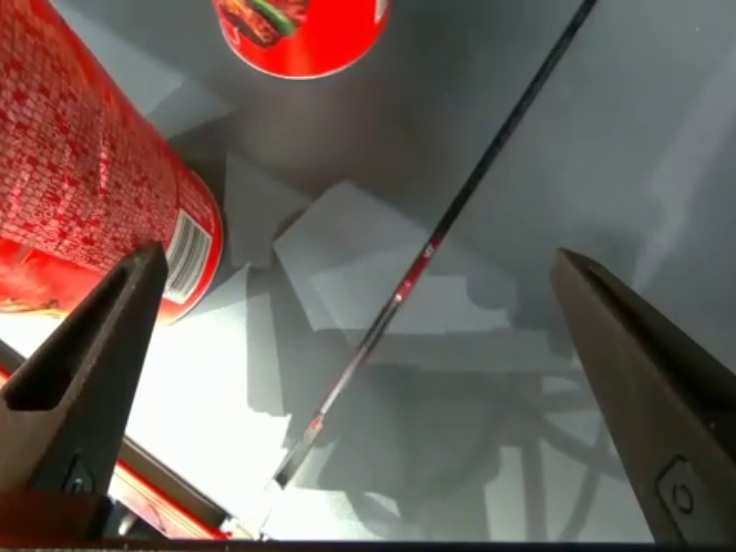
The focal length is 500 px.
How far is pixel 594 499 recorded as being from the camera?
178 millimetres

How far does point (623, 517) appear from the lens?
6.97 inches

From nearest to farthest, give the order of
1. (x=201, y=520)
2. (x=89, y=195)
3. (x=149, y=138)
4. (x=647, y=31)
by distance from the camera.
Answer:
(x=89, y=195)
(x=149, y=138)
(x=201, y=520)
(x=647, y=31)

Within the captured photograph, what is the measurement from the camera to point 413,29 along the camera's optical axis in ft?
0.704

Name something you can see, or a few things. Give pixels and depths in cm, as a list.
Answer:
- back can [296,31]: 17.2 cm

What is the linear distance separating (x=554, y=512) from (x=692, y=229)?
0.386 ft

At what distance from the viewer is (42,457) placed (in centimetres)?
6.4

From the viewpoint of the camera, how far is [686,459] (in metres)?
0.081

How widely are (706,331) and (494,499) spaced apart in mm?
98

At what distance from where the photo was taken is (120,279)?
0.104 m

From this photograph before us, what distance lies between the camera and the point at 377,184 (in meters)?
0.199

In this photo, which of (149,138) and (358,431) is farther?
(358,431)

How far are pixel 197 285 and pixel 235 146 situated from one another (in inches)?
2.43

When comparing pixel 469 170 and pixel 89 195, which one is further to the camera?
pixel 469 170

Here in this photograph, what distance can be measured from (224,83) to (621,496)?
21.5 cm

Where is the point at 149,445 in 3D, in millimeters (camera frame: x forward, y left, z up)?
(175, 79, -61)

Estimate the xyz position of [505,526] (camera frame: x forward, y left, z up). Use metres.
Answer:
(0.174, -0.046, -0.085)

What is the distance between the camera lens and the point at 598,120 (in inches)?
8.23
